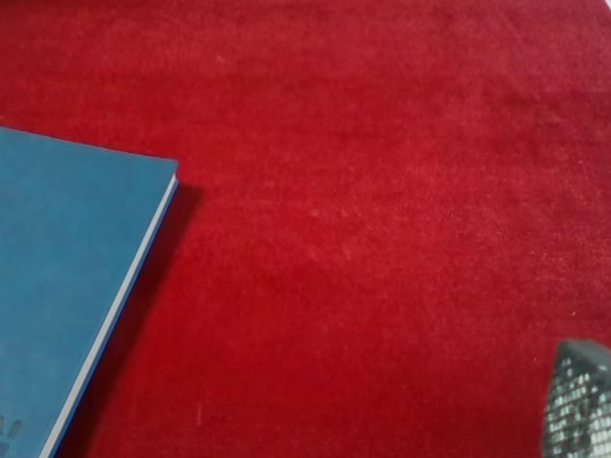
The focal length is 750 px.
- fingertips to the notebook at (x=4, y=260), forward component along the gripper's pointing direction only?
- 11.2 inches.
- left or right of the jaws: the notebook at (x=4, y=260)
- Left.
